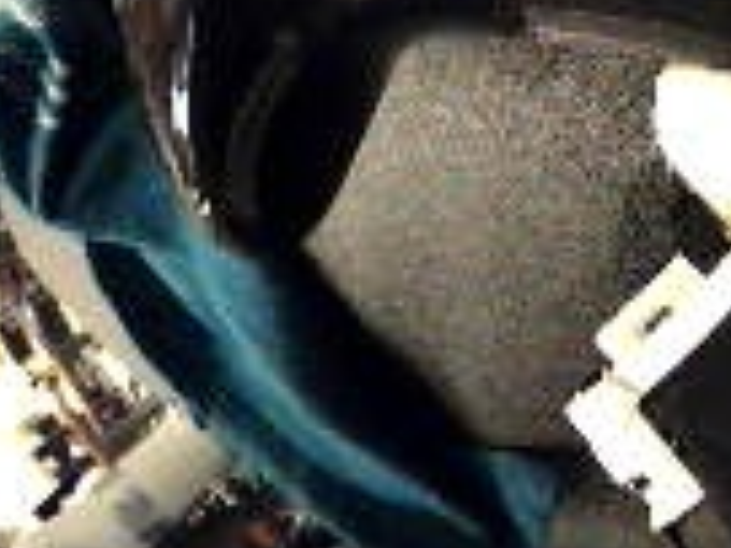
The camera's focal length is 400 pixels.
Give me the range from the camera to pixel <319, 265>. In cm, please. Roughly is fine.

around 12 cm

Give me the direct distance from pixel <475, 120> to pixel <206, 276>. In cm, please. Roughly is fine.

around 10 cm

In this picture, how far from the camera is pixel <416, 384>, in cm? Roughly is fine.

around 13 cm

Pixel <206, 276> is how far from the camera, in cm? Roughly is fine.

around 13 cm

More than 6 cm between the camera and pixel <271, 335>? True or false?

true

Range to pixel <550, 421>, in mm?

around 106 mm

